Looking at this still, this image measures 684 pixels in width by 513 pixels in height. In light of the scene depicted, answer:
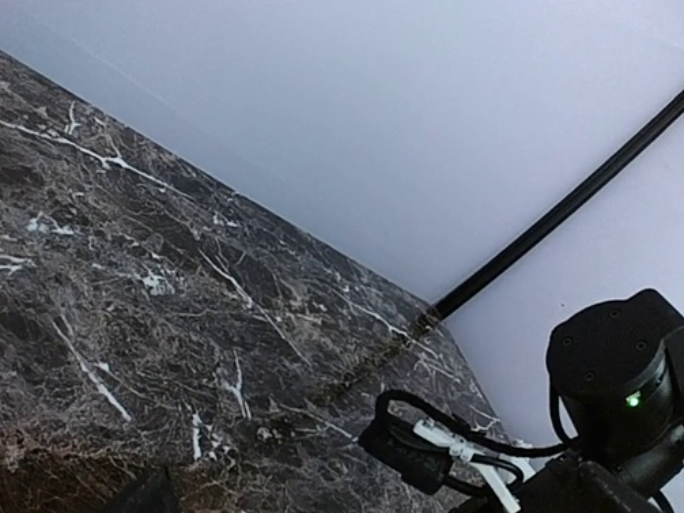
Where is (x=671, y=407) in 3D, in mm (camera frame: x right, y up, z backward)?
(153, -72, -173)

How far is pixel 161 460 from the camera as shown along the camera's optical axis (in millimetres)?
272

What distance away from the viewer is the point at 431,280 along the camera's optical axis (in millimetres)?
1003

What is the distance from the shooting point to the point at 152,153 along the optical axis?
0.529 metres

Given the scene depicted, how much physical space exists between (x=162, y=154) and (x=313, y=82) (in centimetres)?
22.1

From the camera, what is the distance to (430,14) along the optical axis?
22.67 inches

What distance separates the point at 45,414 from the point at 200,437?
0.386 ft

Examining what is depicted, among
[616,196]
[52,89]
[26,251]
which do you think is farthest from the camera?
[616,196]

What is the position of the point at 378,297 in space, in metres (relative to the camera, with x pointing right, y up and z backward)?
(0.062, -0.070, -0.793)

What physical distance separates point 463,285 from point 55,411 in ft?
3.070

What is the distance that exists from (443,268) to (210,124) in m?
0.598

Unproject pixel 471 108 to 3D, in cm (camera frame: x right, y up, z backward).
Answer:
(20.8, 24.0, -71.1)

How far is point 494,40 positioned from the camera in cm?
63.1

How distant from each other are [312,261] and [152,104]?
1.033ft

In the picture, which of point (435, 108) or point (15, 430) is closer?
point (15, 430)

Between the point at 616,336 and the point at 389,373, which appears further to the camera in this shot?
the point at 389,373

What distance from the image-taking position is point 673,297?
748mm

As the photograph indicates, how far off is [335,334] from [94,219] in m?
0.324

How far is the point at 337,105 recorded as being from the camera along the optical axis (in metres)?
0.637

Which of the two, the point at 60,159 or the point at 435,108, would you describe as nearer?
the point at 60,159

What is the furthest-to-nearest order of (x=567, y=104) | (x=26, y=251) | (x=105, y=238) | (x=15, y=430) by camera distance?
(x=567, y=104) > (x=105, y=238) > (x=26, y=251) > (x=15, y=430)

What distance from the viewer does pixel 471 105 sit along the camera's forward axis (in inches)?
27.89

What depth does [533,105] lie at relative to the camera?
2.451ft
